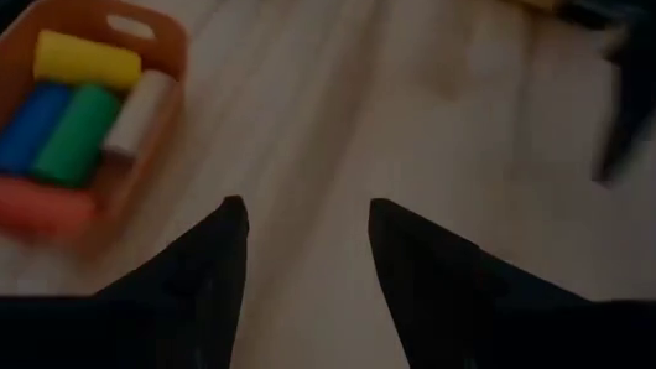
If pixels are streamed from the bottom row upward, does the yellow cylinder near x=74, y=60 arrive before the blue block near x=22, y=138?
(A) yes
(B) no
Answer: B
The green block near x=67, y=159 would linger in the frame longest under a pan in which direction, left or right?
(A) left
(B) right
Answer: A
To protect a centred gripper from the green block near x=67, y=159, on which side should a bumper pad go, left or right?
(A) left
(B) right
Answer: A
